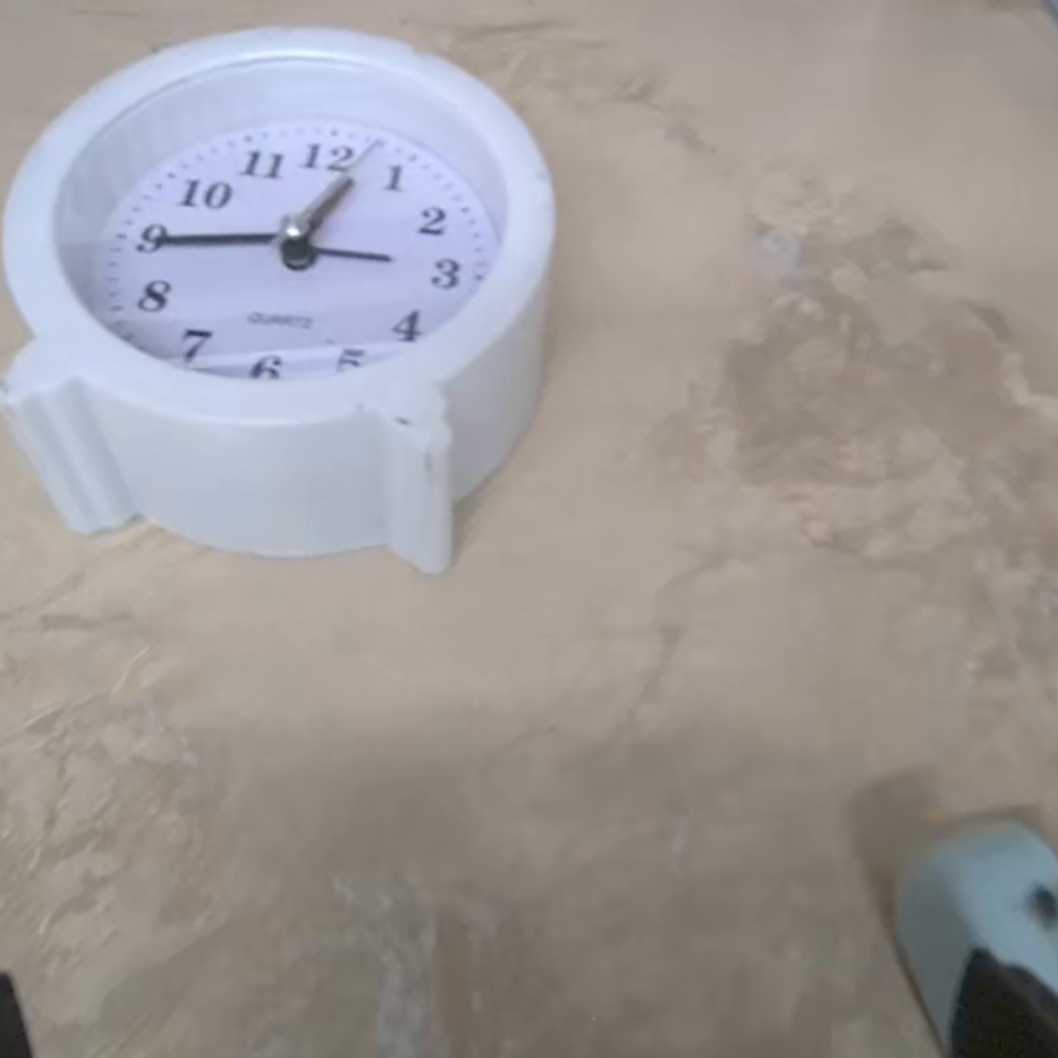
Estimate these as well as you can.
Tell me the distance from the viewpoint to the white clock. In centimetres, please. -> 20.8
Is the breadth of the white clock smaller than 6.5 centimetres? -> No
